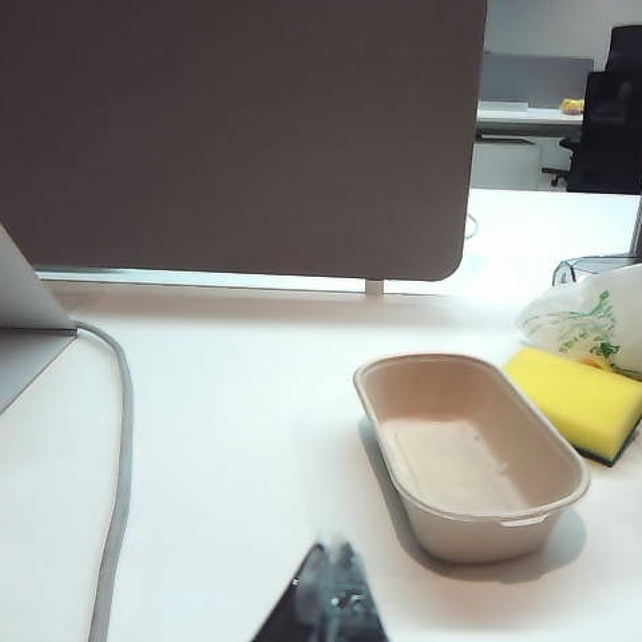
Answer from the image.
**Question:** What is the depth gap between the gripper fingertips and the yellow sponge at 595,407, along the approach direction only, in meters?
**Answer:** 0.275 m

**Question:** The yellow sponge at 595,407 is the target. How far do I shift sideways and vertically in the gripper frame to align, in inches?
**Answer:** 6.0 in to the right; 7.7 in down

